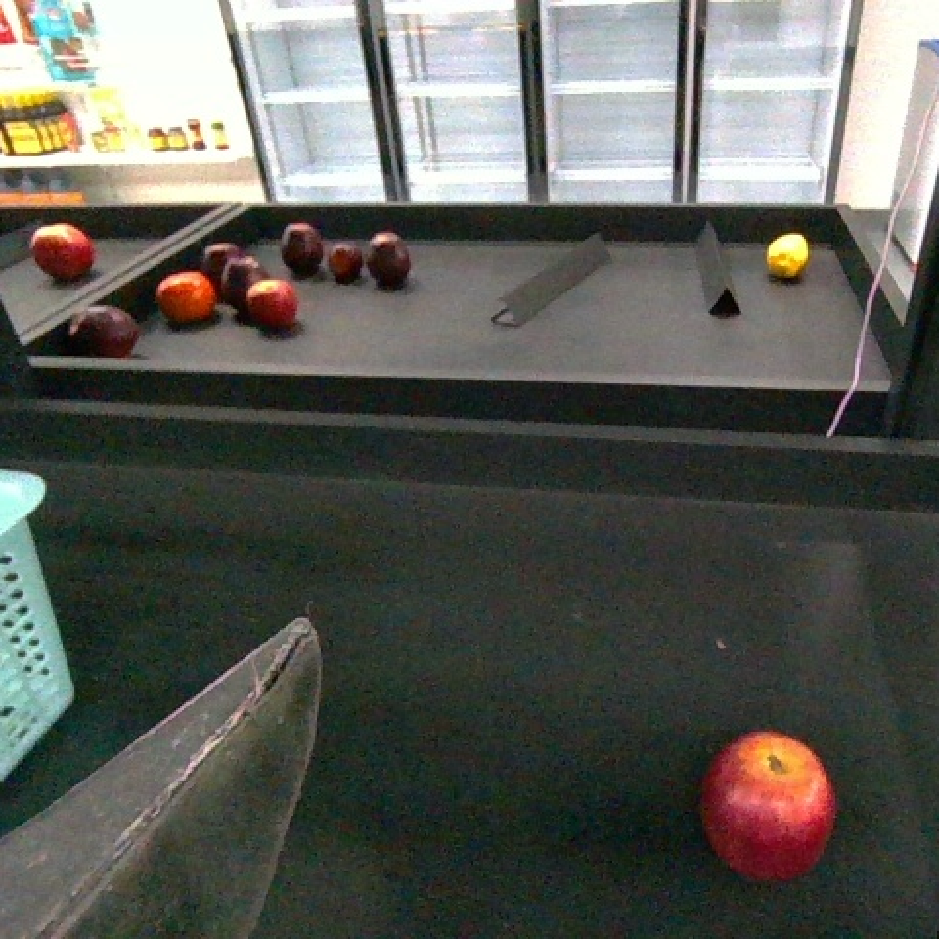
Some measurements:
(1) How broad is the apple at 767,797?
A. 79 millimetres B. 127 millimetres
Solution: A.
